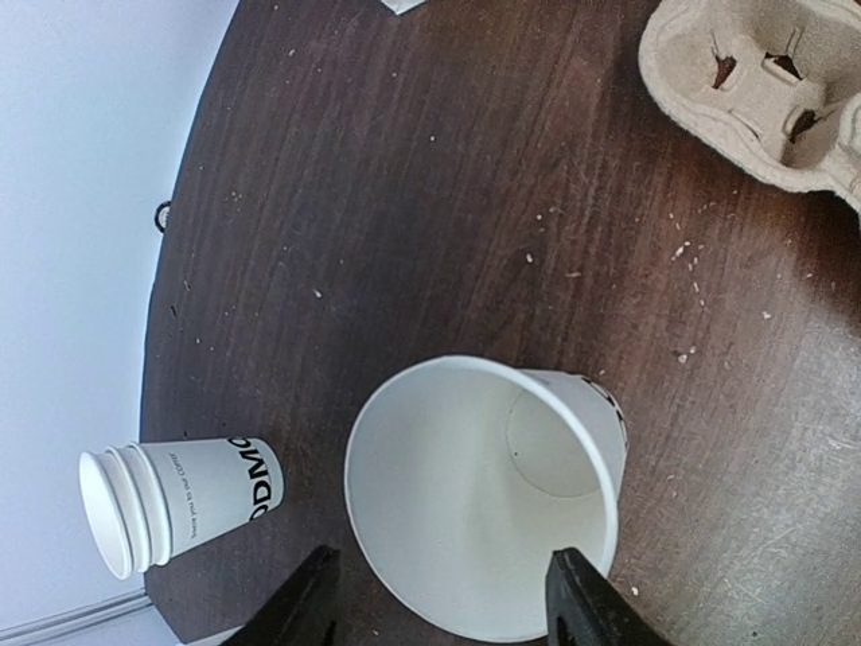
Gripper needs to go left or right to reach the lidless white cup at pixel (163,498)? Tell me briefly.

Left!

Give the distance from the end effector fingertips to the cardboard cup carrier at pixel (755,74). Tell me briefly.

Something like 24.1 cm.

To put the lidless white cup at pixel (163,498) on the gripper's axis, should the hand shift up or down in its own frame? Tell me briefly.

Shift down.

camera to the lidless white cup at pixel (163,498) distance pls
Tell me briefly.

It's about 23.3 cm away.

